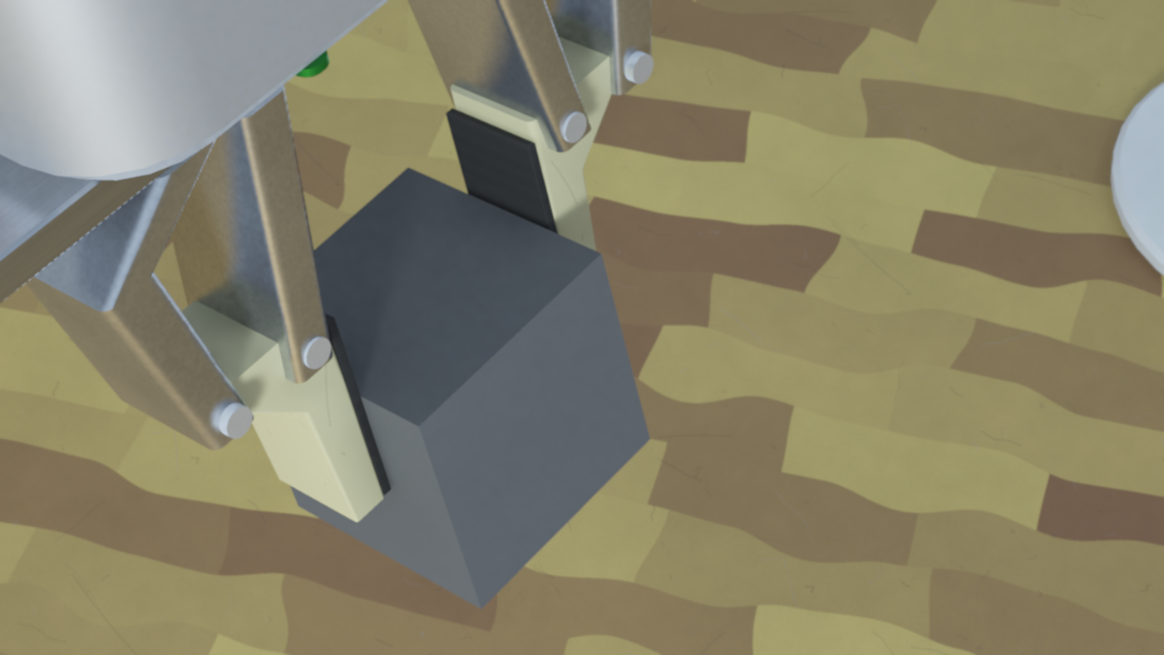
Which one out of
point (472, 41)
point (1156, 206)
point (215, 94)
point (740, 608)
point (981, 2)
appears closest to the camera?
point (215, 94)

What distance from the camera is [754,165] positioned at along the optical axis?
903 millimetres

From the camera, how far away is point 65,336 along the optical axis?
859mm

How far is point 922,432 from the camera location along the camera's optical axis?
0.83 m

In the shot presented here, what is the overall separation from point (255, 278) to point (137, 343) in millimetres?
23

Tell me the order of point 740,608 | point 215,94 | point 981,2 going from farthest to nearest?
point 981,2 > point 740,608 > point 215,94

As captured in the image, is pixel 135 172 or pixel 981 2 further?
pixel 981 2

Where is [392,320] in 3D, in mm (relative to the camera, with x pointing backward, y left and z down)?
(-401, 27, -1)

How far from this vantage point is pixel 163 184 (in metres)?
0.34

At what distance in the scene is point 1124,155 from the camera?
0.90 meters

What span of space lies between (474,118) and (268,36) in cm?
7.7

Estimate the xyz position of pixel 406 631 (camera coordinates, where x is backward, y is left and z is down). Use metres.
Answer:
(-0.791, 0.049, 0.085)

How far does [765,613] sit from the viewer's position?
79.5cm

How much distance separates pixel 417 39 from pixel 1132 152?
238mm

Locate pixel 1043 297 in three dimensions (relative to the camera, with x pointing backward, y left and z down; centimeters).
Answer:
(-86.8, -14.2, -0.9)

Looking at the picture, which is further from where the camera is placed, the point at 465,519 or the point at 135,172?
the point at 465,519

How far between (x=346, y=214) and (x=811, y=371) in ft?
0.52

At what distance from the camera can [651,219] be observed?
0.89 metres

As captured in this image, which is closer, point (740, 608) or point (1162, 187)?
point (740, 608)

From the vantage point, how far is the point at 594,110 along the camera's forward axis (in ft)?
1.34

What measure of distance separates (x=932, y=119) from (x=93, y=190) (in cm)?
60.7

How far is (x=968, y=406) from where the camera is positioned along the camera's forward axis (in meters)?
0.84

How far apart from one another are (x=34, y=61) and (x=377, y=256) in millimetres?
100
